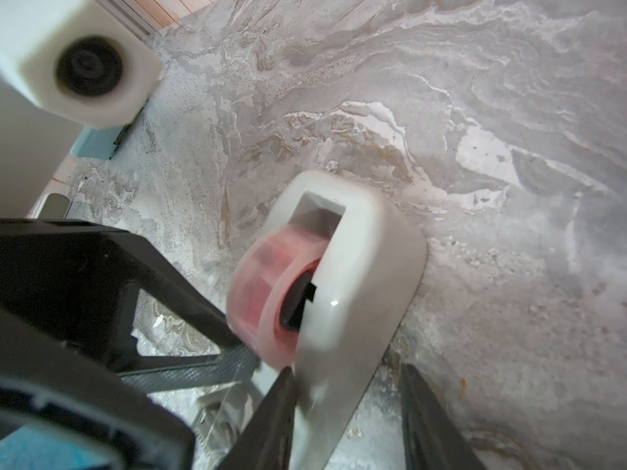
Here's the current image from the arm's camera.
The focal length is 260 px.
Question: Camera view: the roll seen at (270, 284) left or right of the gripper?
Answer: left

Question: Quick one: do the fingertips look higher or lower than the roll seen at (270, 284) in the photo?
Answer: lower

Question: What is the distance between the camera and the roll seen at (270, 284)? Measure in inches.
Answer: 3 in

